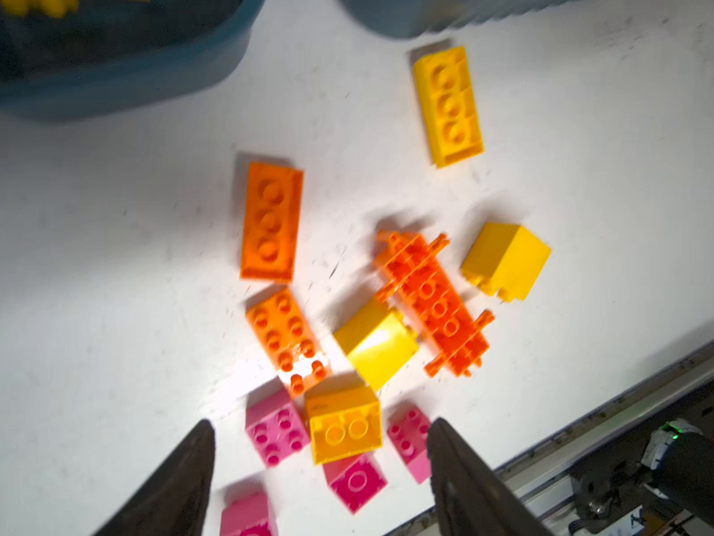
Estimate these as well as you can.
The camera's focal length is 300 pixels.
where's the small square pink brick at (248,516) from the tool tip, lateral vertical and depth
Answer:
Left: 46 millimeters, then down: 143 millimeters, then forward: 47 millimeters.
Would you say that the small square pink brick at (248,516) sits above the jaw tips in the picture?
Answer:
No.
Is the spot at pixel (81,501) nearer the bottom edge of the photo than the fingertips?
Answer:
Yes.
